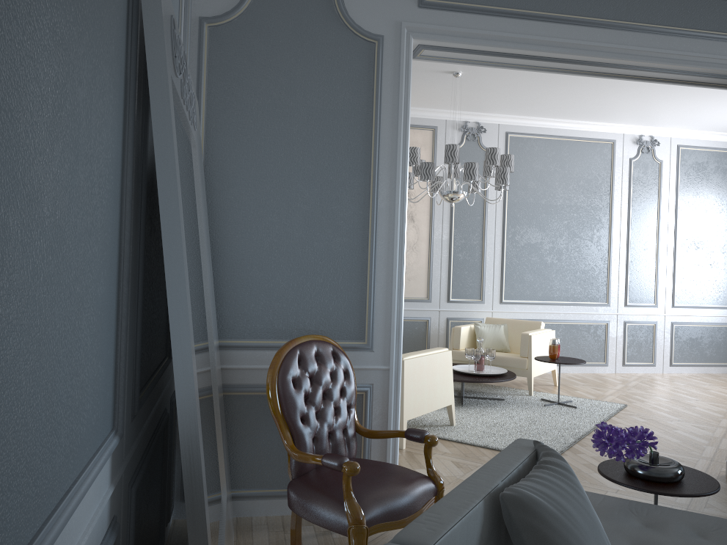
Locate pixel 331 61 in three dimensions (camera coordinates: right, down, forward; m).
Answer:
(-0.15, -0.95, 2.92)

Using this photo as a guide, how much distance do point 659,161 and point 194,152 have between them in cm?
628

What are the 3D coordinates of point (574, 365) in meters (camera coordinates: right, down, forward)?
(2.30, 1.02, 7.14)

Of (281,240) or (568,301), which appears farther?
(568,301)

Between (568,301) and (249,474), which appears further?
(568,301)

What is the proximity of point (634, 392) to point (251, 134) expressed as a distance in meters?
4.79

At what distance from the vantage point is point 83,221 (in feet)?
3.38

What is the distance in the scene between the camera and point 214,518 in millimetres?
1921

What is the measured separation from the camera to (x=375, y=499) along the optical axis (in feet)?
7.60

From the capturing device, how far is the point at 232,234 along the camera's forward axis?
285 centimetres

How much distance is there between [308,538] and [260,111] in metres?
1.83

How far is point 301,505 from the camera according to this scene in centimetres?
239

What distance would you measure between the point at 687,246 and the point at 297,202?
5.99m

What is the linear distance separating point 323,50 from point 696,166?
19.6ft

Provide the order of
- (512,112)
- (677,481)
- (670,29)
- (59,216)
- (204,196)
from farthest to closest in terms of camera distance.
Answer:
(512,112) → (670,29) → (204,196) → (677,481) → (59,216)

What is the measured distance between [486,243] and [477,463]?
350 centimetres

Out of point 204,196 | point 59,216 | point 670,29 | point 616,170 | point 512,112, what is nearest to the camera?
point 59,216

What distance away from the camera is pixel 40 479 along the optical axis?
85 centimetres

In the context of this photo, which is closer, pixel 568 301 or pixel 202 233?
pixel 202 233

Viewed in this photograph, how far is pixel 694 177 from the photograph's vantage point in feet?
24.2

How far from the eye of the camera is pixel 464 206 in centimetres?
686

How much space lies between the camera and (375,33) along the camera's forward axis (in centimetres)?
295

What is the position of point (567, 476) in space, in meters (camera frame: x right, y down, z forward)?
(0.49, 0.49, 1.56)
